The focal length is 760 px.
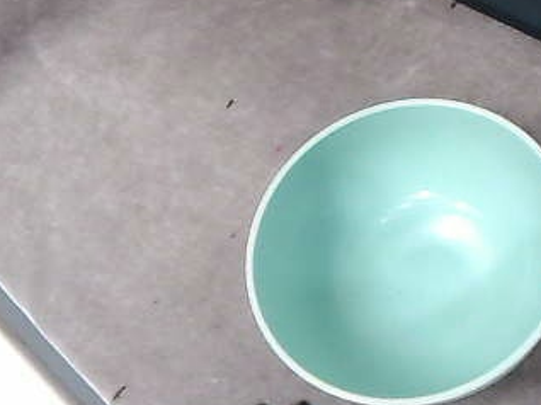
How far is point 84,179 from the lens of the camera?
0.422m

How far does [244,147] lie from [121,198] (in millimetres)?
72

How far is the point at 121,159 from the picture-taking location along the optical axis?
0.419 metres

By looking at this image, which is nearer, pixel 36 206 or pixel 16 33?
pixel 36 206

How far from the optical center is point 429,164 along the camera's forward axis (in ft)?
1.031

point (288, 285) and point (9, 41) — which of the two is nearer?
point (288, 285)

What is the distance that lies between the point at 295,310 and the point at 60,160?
0.655 feet

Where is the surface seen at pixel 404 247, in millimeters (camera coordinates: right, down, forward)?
(57, 19, 326)

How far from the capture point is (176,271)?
375 mm

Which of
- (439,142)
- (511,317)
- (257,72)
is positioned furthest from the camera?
(257,72)

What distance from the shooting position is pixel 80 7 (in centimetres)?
48.5

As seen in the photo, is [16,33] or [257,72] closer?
[257,72]

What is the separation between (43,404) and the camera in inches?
14.63

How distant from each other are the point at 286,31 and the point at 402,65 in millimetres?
71

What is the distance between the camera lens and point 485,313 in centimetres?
30.0

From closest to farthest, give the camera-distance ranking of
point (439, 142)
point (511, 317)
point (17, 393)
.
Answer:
point (511, 317) → point (439, 142) → point (17, 393)

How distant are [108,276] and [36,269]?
4.6 centimetres

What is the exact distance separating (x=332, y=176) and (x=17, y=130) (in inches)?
9.01

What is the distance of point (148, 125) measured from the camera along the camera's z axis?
0.422m

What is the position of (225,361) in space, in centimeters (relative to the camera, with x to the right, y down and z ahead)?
(-2.0, 7.2, 34.4)

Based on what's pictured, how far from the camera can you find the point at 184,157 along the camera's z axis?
0.403 meters

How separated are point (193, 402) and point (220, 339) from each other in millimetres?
31

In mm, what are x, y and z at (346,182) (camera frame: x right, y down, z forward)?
(31, -8, 318)
